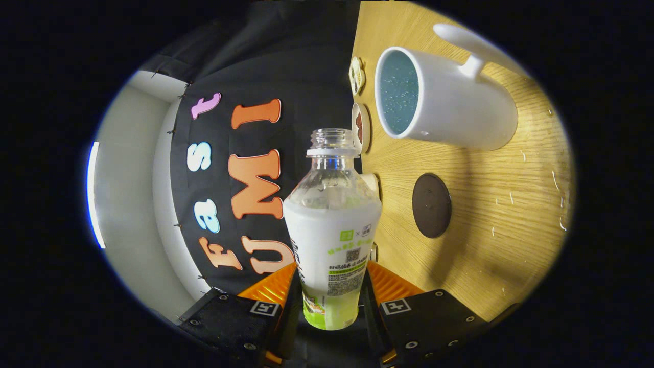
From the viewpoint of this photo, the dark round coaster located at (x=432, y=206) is 20 cm away.
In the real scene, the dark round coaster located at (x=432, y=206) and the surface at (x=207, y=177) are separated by 101 cm, point to point.
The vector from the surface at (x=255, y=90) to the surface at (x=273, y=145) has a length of 43 cm.
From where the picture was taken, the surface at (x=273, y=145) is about 71 cm away.
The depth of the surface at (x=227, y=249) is 80 cm.
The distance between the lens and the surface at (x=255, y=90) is 69 cm.
